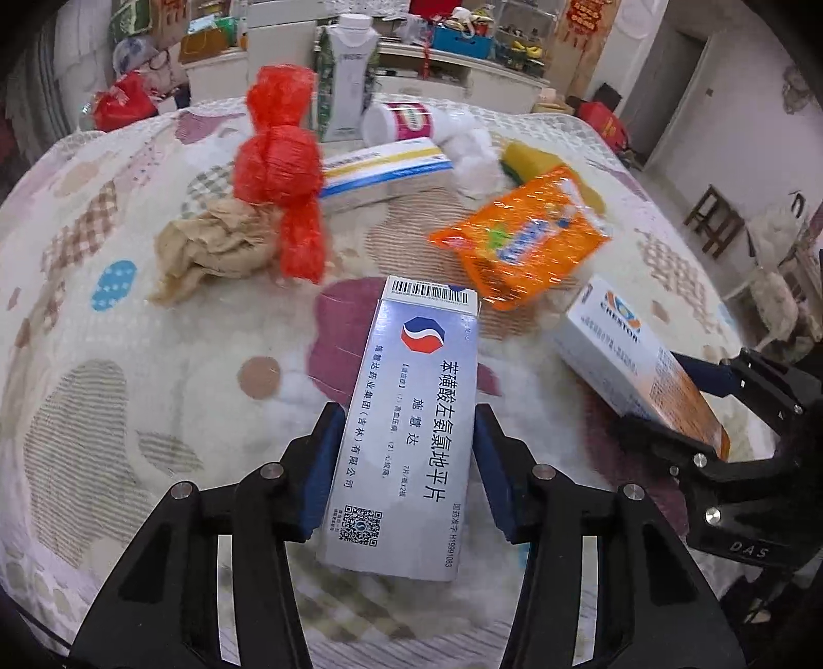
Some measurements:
The tipped white bottle at column 406, row 121 — depth? (Unit: centimeters) 21.9
Width across the pale blue medicine box at column 411, row 427, please. (Unit: centimeters) 4.4
Can you estimate how far the pale blue medicine box at column 411, row 427 is from the milk carton at column 347, row 77? (Unit: centimeters) 27.6
How far do you reckon the orange snack wrapper at column 519, row 236 is from the tipped white bottle at column 406, row 121? (Unit: centimeters) 14.0
Seen from the camera, which is farther off, the milk carton at column 347, row 77 or the pale blue medicine box at column 411, row 427? milk carton
How far does the orange snack wrapper at column 519, row 236 lie from the point of view of this shot? (Unit: centimeters) 18.4
